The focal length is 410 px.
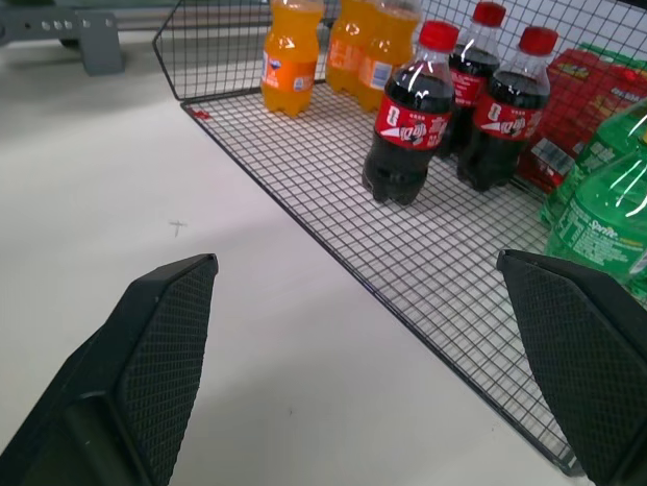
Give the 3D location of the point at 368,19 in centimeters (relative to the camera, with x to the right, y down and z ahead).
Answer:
(5.5, -27.6, 50.3)

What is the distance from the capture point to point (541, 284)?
8.5 cm

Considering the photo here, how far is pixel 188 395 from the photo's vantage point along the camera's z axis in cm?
8.0

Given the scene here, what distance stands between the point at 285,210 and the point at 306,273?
0.251 ft

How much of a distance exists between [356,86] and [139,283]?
528 mm

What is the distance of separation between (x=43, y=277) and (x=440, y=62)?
0.336 m

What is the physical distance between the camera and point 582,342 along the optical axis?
0.072 meters

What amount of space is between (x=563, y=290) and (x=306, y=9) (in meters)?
0.432

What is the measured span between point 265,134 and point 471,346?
12.15 inches

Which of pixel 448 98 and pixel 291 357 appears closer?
pixel 291 357

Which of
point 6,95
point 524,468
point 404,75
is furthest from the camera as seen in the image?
point 6,95

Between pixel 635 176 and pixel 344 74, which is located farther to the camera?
pixel 344 74

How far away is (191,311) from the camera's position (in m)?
0.084

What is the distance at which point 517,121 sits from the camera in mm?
394

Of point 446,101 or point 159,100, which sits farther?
point 159,100

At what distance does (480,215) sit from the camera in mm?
428

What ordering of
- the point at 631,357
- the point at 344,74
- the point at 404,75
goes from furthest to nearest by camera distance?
the point at 344,74, the point at 404,75, the point at 631,357

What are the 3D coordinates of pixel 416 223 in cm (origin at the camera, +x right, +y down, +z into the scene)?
(9.0, -1.9, 39.7)

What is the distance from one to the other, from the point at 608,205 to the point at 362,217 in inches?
7.57

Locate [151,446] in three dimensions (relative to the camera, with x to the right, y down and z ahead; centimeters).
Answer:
(-2.7, 3.2, 6.5)

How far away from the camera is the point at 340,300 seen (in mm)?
307

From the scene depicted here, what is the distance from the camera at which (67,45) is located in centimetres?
51.7

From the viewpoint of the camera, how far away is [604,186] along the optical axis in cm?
27.1
